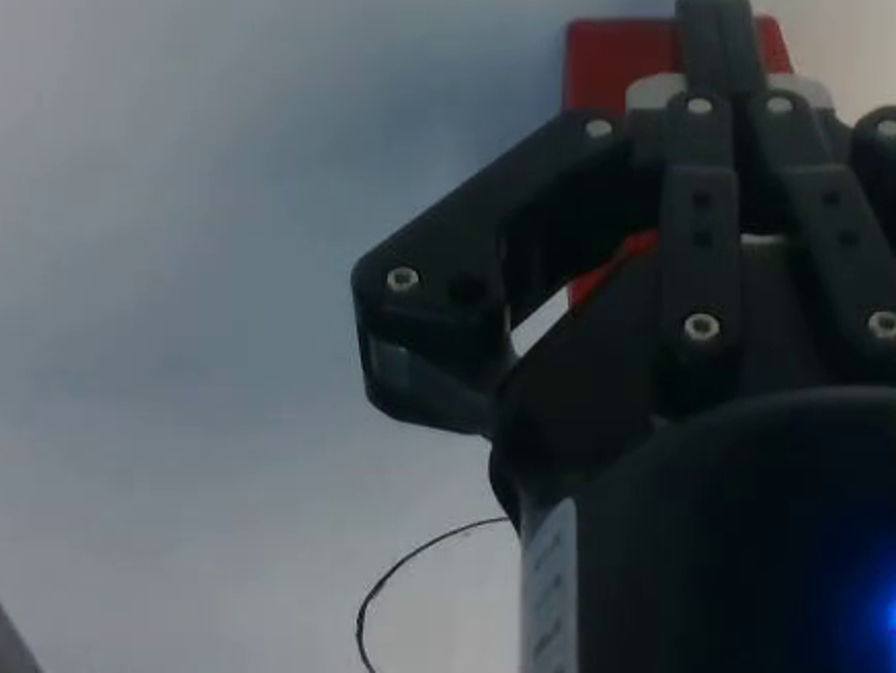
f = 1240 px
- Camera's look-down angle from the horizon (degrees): 42
